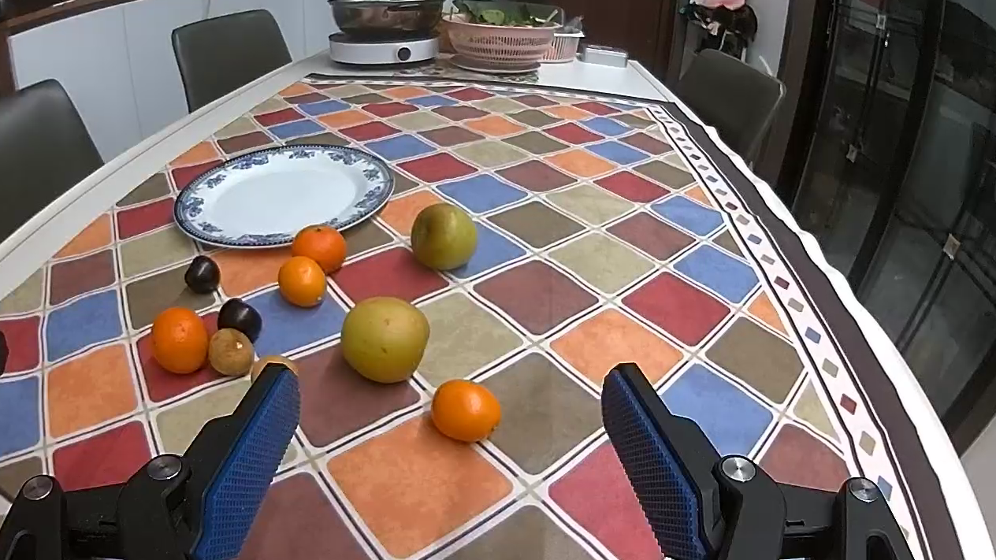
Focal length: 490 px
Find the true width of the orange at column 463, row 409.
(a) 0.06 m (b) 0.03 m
(b)
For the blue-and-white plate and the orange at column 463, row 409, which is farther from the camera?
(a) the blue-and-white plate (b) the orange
(a)
